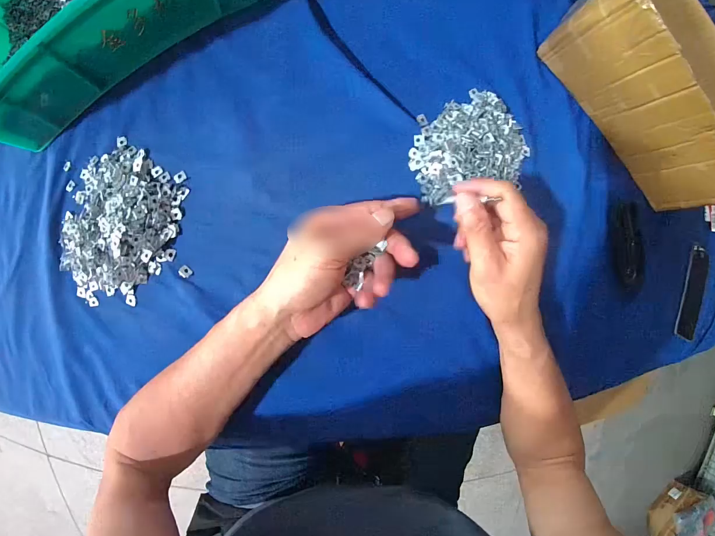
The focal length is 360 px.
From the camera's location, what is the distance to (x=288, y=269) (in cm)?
26.9

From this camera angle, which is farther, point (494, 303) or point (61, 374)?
point (61, 374)

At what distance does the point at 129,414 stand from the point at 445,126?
1.363 feet

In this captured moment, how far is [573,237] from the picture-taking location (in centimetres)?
36.4

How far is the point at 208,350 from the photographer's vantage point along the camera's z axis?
27.8 cm

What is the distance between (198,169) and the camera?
0.32 meters

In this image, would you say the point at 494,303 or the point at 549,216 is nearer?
the point at 494,303

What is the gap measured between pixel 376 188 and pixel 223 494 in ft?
1.49

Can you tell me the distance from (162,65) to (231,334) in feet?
0.98

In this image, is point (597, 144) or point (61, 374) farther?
point (597, 144)

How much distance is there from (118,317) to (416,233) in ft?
1.05

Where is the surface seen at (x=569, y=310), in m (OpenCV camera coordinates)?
(0.250, 0.049, 0.368)

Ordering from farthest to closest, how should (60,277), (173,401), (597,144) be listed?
(597,144) → (60,277) → (173,401)

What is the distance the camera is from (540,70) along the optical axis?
0.36m

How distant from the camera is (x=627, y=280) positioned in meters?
0.38

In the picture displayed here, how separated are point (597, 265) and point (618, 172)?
0.444ft

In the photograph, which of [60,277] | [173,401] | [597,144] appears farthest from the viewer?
[597,144]

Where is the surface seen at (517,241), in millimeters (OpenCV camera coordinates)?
(120, -20, 251)

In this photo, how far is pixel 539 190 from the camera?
0.36 m

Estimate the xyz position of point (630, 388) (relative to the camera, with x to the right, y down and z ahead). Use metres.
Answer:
(1.210, 0.530, 1.178)

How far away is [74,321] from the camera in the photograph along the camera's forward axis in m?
0.31

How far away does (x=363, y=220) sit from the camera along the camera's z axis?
27.9 cm

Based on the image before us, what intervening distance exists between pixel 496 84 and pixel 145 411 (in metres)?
0.49
